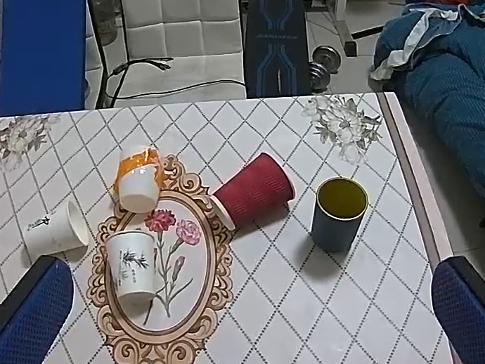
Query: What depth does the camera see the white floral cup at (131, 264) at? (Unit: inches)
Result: 22.4 inches.
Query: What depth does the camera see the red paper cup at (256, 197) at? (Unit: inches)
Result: 25.6 inches.
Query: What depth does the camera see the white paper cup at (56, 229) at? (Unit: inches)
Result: 23.9 inches.
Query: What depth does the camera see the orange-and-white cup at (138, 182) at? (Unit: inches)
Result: 26.3 inches.
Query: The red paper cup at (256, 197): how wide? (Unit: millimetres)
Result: 86 millimetres.
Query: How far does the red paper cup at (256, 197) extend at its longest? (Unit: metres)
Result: 0.120 metres.
